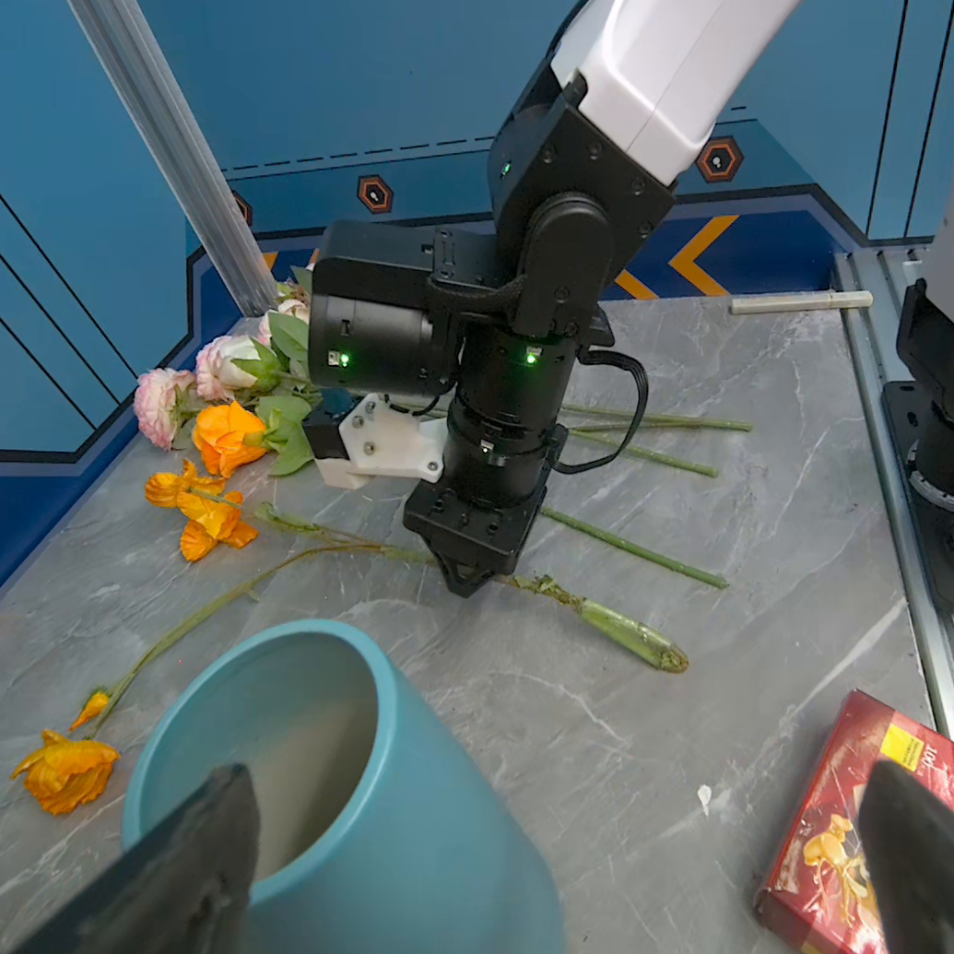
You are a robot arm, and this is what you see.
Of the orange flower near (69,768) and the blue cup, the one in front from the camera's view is the blue cup.
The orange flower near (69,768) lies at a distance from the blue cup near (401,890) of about 336 millimeters.
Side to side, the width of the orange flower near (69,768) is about 45 millimeters.
